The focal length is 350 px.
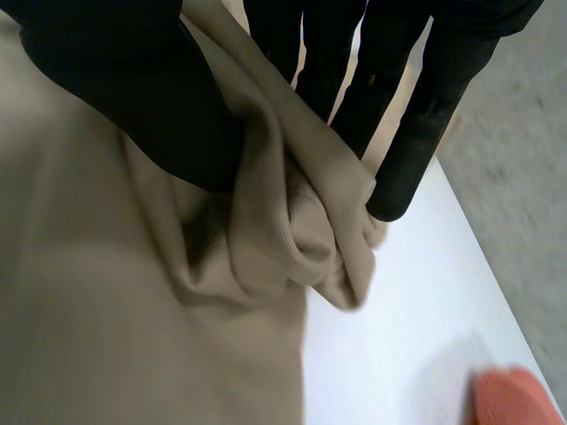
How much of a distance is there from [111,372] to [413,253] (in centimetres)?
32.2

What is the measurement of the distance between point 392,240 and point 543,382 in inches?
16.57

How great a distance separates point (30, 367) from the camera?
0.12m

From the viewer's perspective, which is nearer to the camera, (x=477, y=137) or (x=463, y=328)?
(x=463, y=328)

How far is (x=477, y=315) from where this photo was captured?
17.27 inches

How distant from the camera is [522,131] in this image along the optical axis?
0.55 meters

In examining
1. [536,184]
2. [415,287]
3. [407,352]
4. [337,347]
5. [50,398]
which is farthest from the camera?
[536,184]

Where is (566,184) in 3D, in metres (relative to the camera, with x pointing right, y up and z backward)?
(0.427, 0.037, -0.516)

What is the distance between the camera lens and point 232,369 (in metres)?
0.15

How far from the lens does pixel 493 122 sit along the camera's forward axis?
22.46 inches

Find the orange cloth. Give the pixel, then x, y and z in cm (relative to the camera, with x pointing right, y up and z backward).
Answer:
(513, 398), at (20.2, -16.4, -29.9)

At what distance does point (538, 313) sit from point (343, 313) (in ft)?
1.58

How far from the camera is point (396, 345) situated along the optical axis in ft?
0.91

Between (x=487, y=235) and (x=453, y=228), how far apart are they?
4.55 inches

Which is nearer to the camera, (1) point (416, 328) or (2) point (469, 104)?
(1) point (416, 328)

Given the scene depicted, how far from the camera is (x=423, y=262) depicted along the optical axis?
382 millimetres

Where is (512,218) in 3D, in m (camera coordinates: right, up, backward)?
(0.378, -0.014, -0.563)

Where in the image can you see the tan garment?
(301, 230)

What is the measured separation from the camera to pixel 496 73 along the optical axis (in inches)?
22.17
